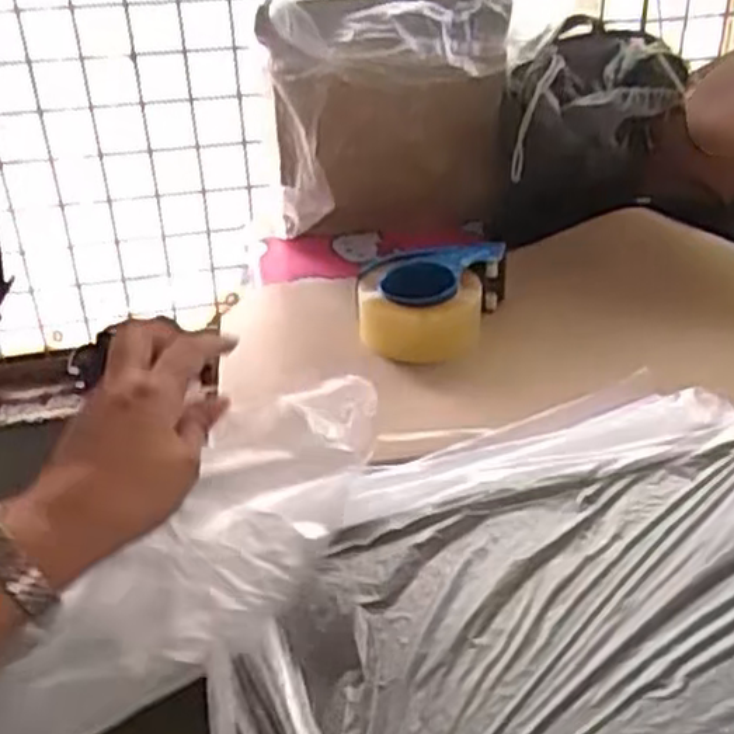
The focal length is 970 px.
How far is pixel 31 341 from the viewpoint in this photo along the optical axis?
1.227 m

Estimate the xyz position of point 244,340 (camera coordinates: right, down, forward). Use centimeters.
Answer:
(-13.4, -2.9, 108.1)

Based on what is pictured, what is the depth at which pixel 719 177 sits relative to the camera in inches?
46.09

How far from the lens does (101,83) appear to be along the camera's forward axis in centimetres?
107.8

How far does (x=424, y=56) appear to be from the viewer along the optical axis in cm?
104.5

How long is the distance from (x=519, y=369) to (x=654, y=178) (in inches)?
13.79

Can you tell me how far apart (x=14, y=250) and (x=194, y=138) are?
251 mm

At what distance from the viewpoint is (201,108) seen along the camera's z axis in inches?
44.34

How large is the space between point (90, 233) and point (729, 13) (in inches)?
32.70

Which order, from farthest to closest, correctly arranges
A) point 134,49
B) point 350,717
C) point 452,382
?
point 134,49, point 452,382, point 350,717

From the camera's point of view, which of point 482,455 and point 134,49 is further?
point 134,49

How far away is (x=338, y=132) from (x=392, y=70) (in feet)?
0.303

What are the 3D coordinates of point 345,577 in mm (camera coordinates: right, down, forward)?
(-12, 128, 584)

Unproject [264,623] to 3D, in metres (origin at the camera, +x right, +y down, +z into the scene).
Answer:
(-0.059, 0.148, 0.556)

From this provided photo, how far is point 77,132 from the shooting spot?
1104mm

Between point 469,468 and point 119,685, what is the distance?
0.268 meters

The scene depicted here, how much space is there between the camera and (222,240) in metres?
1.212

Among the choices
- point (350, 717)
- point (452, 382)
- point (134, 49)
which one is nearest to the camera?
point (350, 717)

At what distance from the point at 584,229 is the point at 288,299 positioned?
13.11 inches

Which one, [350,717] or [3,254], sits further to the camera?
[3,254]

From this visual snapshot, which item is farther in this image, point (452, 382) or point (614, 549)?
point (452, 382)

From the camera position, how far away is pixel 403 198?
1.150 metres

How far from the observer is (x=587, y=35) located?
3.813ft
